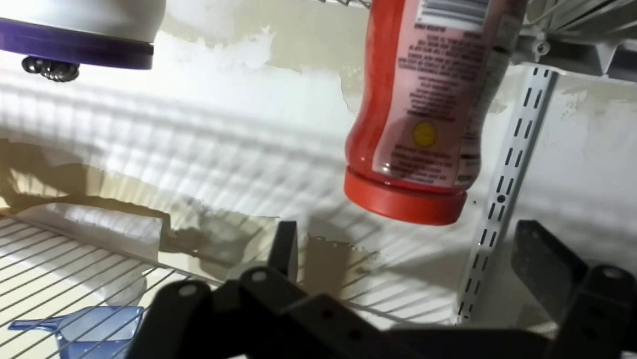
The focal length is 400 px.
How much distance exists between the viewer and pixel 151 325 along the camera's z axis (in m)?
0.096

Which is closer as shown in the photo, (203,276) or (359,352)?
(359,352)

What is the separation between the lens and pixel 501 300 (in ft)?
1.562

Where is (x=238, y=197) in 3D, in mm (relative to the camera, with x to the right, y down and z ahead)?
(-112, 26, 569)

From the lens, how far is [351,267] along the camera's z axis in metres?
0.531

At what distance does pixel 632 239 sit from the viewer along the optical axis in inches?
16.67

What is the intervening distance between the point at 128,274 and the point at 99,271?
3.8 centimetres

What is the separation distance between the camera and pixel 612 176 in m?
0.417

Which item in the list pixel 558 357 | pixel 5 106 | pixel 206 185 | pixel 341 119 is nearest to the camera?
pixel 558 357

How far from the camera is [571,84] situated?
1.351ft

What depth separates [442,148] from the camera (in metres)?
0.180

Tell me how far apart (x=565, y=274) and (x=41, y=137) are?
0.754 m

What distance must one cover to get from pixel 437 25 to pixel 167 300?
0.142 m

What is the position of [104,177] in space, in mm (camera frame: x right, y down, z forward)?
(-332, -2, 638)

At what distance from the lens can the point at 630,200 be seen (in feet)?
1.365

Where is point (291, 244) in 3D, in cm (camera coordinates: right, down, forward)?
(-0.9, 2.2, 13.7)

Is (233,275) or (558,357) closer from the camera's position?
(558,357)

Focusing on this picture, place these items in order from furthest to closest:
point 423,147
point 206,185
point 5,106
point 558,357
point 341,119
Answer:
point 5,106, point 206,185, point 341,119, point 423,147, point 558,357

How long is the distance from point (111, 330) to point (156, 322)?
444 millimetres

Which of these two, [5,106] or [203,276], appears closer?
[203,276]

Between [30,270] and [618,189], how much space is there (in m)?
0.731

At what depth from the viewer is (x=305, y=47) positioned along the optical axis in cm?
49.7

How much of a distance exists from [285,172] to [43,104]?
1.362ft
